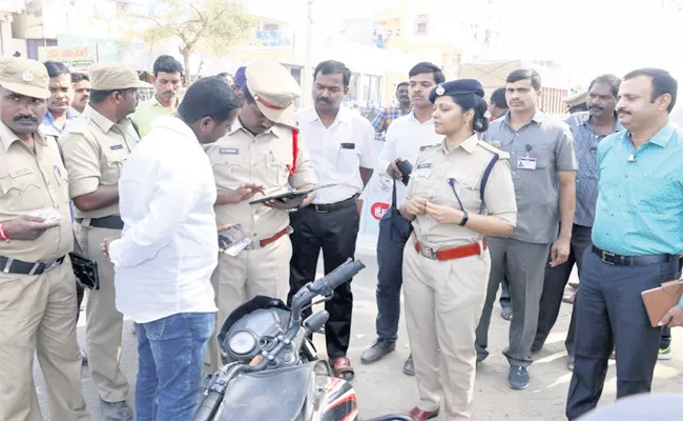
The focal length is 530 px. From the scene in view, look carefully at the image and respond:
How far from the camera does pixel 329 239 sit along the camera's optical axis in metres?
3.75

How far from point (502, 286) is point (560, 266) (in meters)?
1.59

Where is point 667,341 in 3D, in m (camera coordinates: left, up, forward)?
(-2.58, -1.03, 4.21)

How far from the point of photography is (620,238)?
273 cm

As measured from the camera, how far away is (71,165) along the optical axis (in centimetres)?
295

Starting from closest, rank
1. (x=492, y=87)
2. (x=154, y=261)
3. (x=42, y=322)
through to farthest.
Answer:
(x=154, y=261), (x=42, y=322), (x=492, y=87)

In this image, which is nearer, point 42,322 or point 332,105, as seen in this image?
point 42,322

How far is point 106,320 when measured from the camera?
10.6 feet

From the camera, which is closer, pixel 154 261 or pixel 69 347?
pixel 154 261

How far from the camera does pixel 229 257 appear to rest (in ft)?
10.3

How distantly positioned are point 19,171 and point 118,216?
66 cm

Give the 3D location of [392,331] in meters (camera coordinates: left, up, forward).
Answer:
(-0.40, -0.95, 4.22)

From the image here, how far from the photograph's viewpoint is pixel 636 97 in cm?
265

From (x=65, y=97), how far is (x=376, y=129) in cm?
402

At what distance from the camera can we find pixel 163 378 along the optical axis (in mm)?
2320

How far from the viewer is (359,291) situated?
562cm

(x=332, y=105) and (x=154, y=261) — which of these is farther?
(x=332, y=105)

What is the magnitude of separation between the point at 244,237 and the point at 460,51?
47.7 meters

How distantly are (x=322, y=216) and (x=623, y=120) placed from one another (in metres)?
1.93

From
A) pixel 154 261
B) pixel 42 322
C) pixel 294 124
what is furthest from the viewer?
pixel 294 124

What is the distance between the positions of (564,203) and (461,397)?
1526 mm

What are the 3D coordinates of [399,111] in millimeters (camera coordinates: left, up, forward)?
(-754, 1284, 6879)

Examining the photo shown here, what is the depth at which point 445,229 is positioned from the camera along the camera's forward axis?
9.68ft
